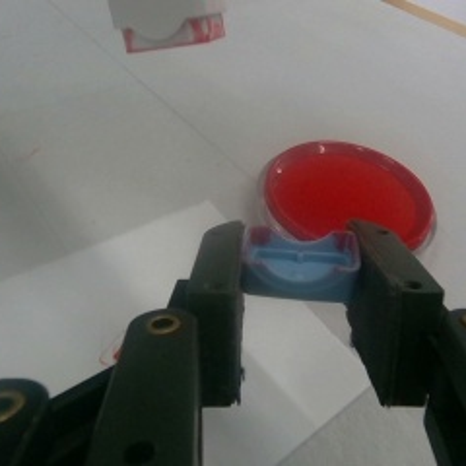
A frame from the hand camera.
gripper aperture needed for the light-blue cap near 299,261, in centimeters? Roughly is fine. 1 centimeter.
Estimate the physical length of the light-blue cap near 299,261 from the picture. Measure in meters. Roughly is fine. 0.02 meters.
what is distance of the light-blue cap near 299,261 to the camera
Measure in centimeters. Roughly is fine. 8 centimeters.
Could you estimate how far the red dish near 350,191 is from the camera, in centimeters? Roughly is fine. 19 centimeters.
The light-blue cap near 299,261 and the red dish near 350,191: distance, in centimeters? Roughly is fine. 12 centimeters.
